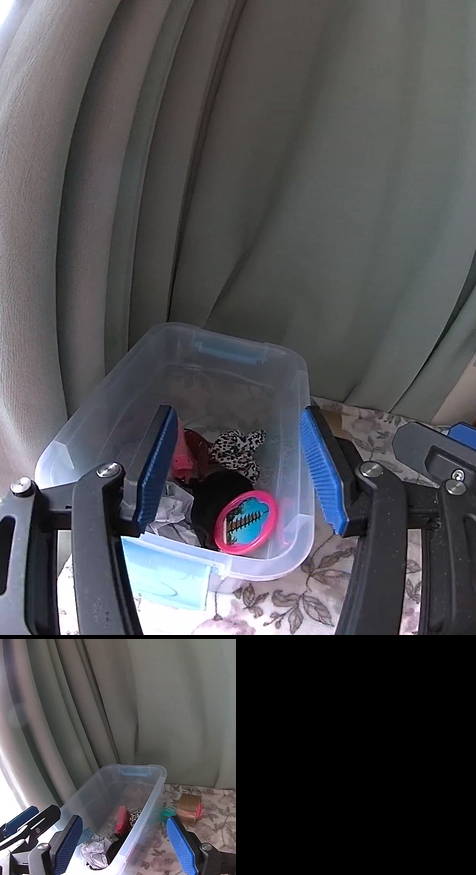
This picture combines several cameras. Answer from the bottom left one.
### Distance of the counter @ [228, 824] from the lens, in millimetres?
289

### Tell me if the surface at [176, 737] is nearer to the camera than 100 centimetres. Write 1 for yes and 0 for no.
1

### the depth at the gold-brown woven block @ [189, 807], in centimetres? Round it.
32

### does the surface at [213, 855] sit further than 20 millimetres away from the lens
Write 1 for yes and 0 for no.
1

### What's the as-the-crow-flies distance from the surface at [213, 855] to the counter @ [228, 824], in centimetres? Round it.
37

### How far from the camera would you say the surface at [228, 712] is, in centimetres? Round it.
27

